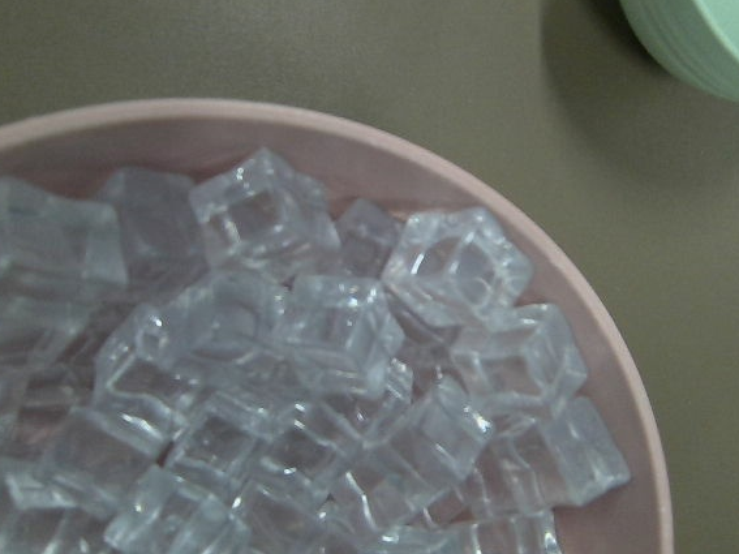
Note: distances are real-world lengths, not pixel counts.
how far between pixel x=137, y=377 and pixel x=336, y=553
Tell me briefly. 7.1cm
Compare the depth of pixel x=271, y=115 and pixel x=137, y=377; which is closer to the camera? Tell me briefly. I'd say pixel x=271, y=115.
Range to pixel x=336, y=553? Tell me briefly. About 16.4cm from the camera.
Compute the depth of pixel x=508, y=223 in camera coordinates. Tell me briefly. I'd estimate 12.7cm.
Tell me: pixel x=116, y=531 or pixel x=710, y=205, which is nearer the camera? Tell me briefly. Closer: pixel x=116, y=531
